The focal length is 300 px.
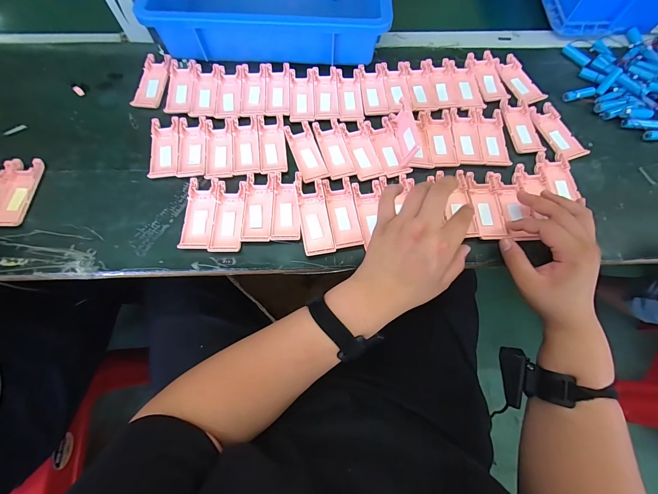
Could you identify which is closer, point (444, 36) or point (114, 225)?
point (114, 225)

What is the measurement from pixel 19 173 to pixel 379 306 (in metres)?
0.535

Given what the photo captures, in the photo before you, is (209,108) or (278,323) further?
(209,108)

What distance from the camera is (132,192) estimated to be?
1.360 feet

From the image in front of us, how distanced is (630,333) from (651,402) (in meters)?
0.212

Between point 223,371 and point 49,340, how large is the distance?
15.43 inches

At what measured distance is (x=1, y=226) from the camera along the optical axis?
398 millimetres

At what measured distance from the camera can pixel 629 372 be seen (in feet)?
3.299

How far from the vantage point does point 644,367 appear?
0.971m

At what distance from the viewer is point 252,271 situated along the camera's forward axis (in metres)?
0.389

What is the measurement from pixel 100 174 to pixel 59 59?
0.254 metres

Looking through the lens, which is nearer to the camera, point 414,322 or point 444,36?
point 414,322

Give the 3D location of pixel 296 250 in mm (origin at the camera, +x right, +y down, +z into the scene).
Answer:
(-44, 4, 395)

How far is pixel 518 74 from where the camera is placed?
1.655 feet

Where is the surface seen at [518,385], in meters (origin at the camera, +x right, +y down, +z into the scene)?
(0.243, 0.178, 0.381)

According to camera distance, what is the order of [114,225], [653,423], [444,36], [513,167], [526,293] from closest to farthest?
[526,293]
[114,225]
[513,167]
[444,36]
[653,423]

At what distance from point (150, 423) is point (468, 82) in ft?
2.099

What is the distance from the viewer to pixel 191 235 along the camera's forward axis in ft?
1.295

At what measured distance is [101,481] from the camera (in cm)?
23.3

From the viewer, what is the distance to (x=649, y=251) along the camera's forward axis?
39.5 cm

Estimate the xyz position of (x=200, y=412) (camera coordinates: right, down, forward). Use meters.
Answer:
(-0.128, 0.164, 0.295)

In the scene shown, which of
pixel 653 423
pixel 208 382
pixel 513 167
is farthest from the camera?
pixel 653 423

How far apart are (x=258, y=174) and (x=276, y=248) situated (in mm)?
115
